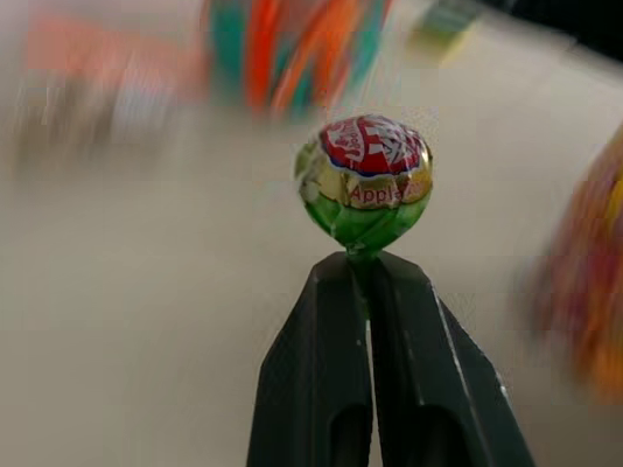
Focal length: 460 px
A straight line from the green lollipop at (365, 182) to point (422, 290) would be 2.1 cm long.
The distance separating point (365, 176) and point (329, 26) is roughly 32.8 cm.
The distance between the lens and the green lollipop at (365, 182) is 8.2 cm.
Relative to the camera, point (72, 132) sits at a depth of 31.2 cm.
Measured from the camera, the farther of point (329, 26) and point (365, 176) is point (329, 26).
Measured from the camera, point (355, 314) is 7.2 cm away.
